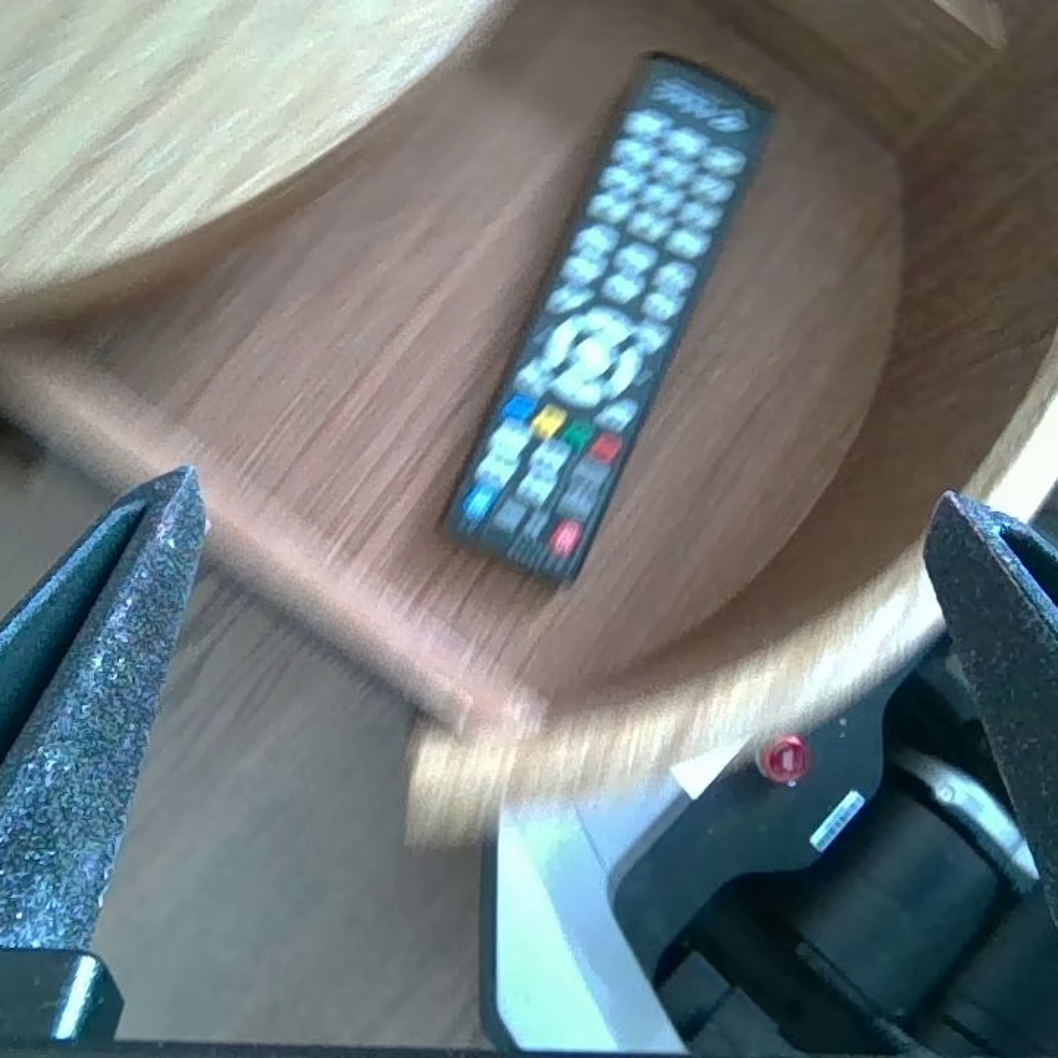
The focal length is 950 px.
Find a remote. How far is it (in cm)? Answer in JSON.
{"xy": [678, 159], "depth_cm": 32.9}
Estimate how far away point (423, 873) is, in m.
0.81
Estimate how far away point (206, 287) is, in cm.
32.7
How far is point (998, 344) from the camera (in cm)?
28.4
